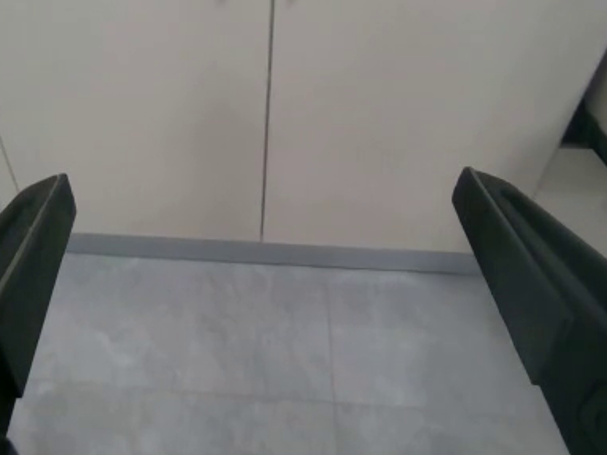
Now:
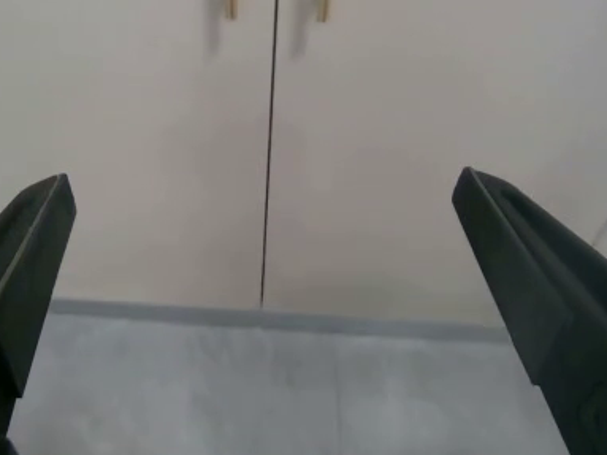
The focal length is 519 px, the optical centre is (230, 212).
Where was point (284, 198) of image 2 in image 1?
[281, 131]
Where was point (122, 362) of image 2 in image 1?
[138, 292]
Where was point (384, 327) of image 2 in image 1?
[371, 262]
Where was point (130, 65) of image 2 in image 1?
[153, 9]
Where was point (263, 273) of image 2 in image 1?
[264, 204]
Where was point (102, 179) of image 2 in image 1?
[125, 115]
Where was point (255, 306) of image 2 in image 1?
[257, 237]
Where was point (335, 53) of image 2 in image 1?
out of view
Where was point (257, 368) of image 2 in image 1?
[258, 297]
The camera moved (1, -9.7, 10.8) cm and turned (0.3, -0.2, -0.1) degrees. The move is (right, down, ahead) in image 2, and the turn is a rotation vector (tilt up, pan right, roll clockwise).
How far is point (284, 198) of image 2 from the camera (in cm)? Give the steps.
Same point in image 1: (281, 131)
Lens distortion: small
Corrected for the turn = (281, 131) rotated by (-0.3, 0.2, 0.1) degrees = (283, 134)
Disparity in y = 134 - 198 = -64 px
Pixels from centre = 134 - 212 = -78 px
Depth = (focal length · move down - pixels from centre · move ahead) / disparity = (519 · (-9.7) - (-78) · 10.8) / (-64) = (-5034.3 - (-842.4)) / (-64) = -4191.9 / (-64) = 65.5 cm
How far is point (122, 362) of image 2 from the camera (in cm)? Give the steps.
Same point in image 1: (138, 292)
Lens distortion: small
Corrected for the turn = (138, 292) rotated by (-0.3, 0.2, 0.1) degrees = (140, 295)
Disparity in y = 295 - 362 = -67 px
Pixels from centre = 295 - 212 = 83 px
Depth = (focal length · move down - pixels from centre · move ahead) / disparity = (519 · (-9.7) - 83 · 10.8) / (-67) = (-5034.3 - 896.4) / (-67) = -5930.7 / (-67) = 88.5 cm
